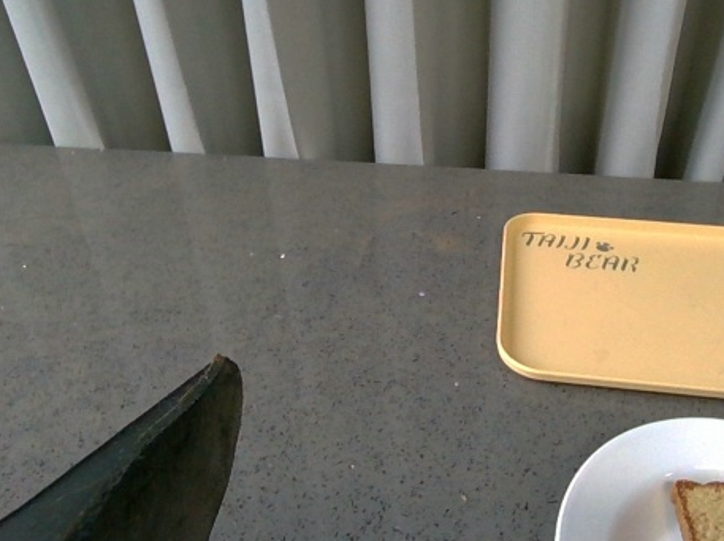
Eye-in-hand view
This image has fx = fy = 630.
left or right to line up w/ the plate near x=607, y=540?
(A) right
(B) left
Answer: A
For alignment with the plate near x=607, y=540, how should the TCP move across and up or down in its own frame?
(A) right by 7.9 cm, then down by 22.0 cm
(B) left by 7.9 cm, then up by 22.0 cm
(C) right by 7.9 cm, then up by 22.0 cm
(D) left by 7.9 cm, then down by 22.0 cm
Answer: A
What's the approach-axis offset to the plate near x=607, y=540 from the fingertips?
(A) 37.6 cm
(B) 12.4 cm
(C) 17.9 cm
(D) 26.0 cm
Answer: B
